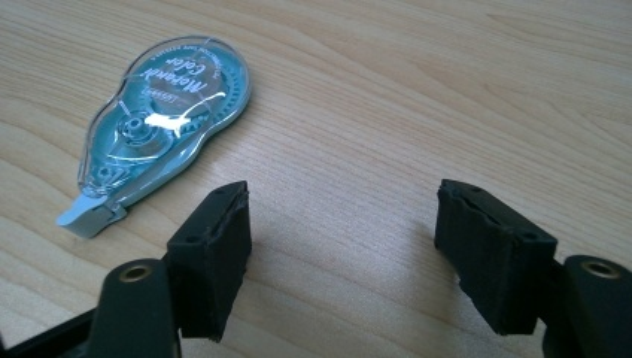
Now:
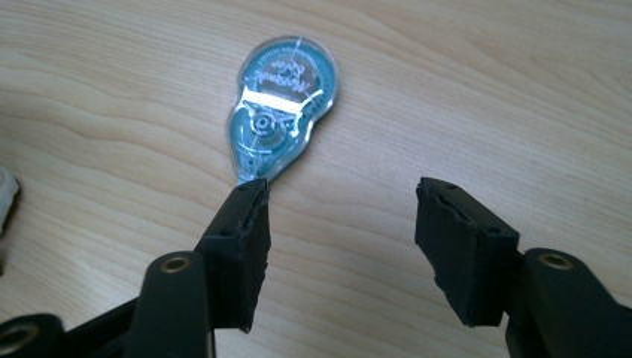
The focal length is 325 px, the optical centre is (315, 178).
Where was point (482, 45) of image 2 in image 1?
[427, 69]
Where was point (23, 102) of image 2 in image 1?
out of view
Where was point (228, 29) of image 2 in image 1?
[142, 34]
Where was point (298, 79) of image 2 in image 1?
[194, 79]
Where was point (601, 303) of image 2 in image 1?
on the gripper
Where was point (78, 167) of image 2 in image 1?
out of view
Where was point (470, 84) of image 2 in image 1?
[412, 106]
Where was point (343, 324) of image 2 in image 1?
out of view
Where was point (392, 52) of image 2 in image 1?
[324, 69]
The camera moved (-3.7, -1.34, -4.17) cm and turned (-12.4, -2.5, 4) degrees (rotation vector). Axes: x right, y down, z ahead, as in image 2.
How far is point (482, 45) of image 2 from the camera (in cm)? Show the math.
In image 1: (427, 69)
Lens distortion: small
Corrected for the turn = (427, 69) rotated by (12.4, 2.5, -4) degrees = (445, -29)
Disparity in y = -29 - 45 = -74 px
Pixels from centre = -29 - 178 = -207 px
Depth = (focal length * move down - pixels from centre * move ahead) / disparity = (325 * (-1.34) - (-207) * (-4.17)) / (-74) = (-435.5 - 863.19) / (-74) = -1298.69 / (-74) = 17.5 cm
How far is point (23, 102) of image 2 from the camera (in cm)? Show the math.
In image 1: out of view, so can't triangulate
Depth by eye: about 18.6 cm
